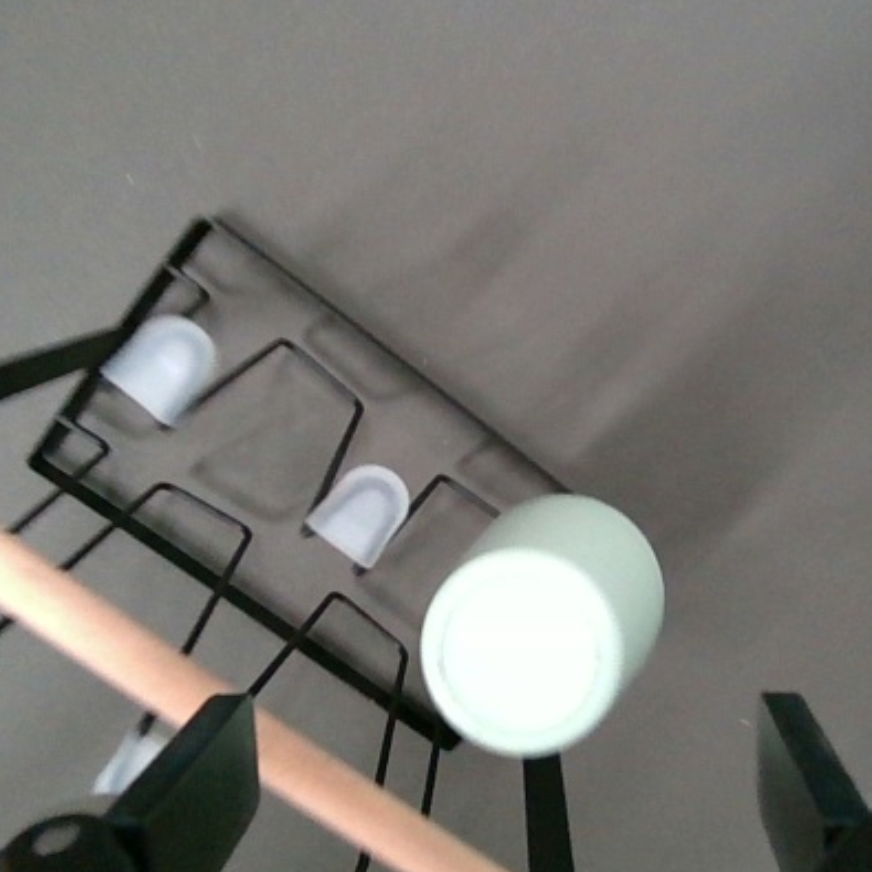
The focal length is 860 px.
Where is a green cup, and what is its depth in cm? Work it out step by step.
Position in the image: (544, 623)
Edges: (459, 563), (625, 687)
Apparent size = √((625 - 459)² + (687 - 563)²) = 207 px
True size ≈ 5.7 cm
Depth = focal length × true size / apparent size = 860 × 5.7 / 207 = 23.7 cm
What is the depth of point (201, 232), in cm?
34.6
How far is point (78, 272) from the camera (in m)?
0.347
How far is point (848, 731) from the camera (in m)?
0.426
